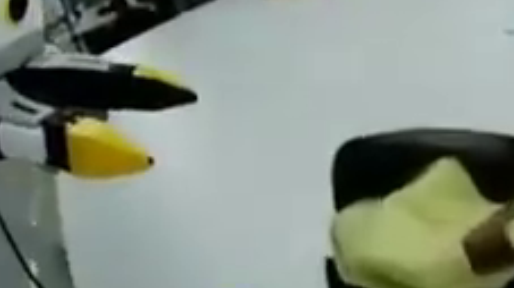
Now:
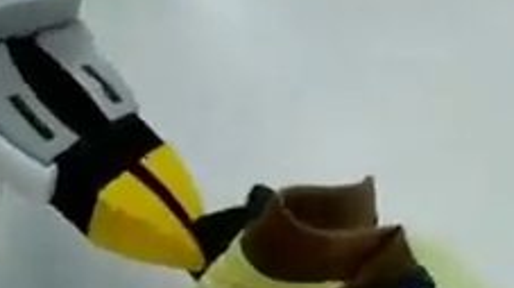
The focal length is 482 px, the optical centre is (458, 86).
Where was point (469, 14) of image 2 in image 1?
[408, 46]
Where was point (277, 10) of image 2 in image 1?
[255, 93]
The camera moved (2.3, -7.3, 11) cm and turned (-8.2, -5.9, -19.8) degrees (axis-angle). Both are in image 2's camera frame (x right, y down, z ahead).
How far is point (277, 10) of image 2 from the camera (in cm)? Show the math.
In image 1: (255, 93)
Lens distortion: too large to triangulate
Depth by eye ≈ 51.7 cm
